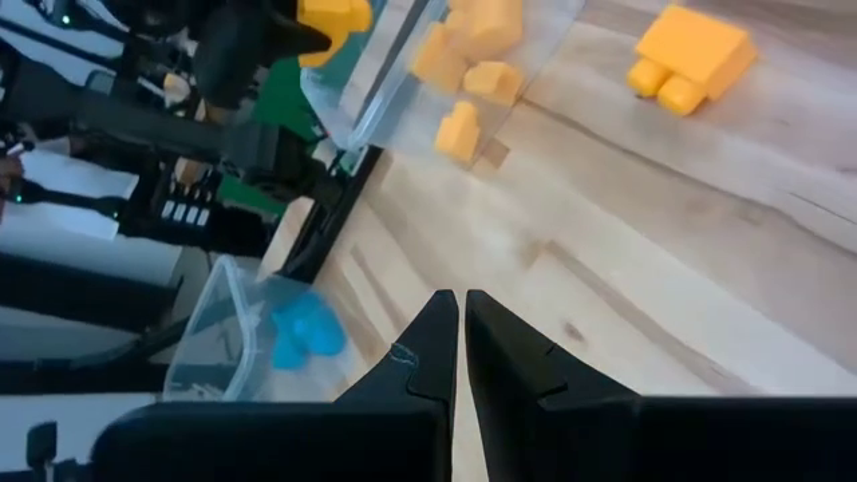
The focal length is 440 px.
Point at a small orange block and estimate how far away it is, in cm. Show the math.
Location: (698, 52)
Opposite edges: (642, 37), (733, 83)
Apparent size = √((733 − 642)² + (83 − 37)²) = 102 px
Real size ≈ 7.0 cm
Depth = focal length × real size / apparent size = 440 × 7.0 / 102 = 30.2 cm
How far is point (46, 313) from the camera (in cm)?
386.1
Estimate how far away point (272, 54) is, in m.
0.34
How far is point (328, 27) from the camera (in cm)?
36.2
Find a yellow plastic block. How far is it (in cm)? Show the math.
Location: (492, 79)
Opposite edges: (468, 70), (518, 90)
Apparent size = √((518 − 468)² + (90 − 70)²) = 54 px
Real size ≈ 5.5 cm
Depth = focal length × real size / apparent size = 440 × 5.5 / 54 = 44.8 cm
